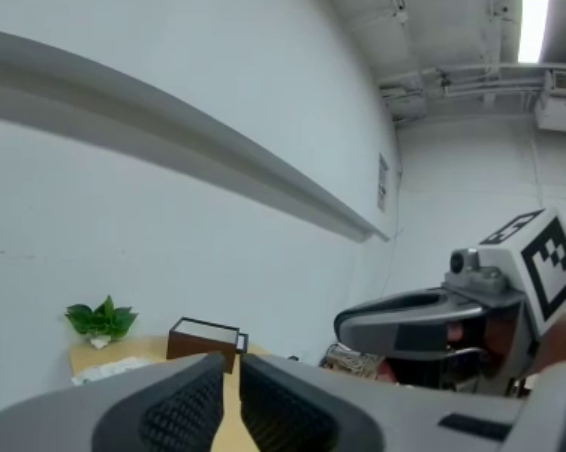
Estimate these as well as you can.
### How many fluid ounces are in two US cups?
There are 16 US fluid ounces in two US cups.

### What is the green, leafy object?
A plant

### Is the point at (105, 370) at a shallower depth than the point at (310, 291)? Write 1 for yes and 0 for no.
1

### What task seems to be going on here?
Grippers are being held over a table, seemingly to handle objects, but the exact task isn't clear.

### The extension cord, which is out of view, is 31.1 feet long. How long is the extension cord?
31.1 feet

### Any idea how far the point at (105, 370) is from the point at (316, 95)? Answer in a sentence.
I get 1.491 meters.

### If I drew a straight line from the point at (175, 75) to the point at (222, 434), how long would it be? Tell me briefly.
roughly 0.915 meters

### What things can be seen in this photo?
A leafy plant, a brown box, a wooden table, gripper fingers, a second hand-held gripper with a marker cube, white walls and a ceiling light are in view.

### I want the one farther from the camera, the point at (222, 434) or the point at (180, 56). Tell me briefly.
The point at (180, 56), I'd say.

